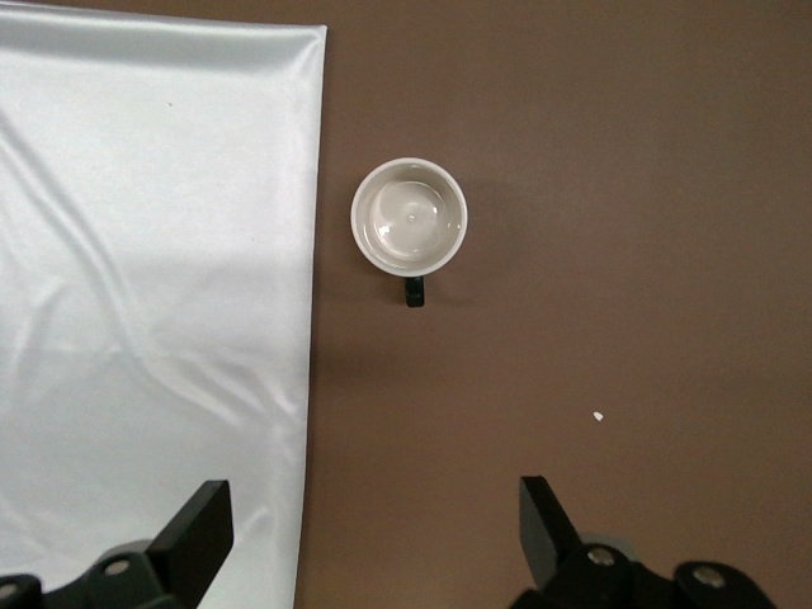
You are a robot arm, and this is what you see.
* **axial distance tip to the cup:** 13.1 inches
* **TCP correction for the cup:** Right: 0.6 inches, then up: 4.5 inches
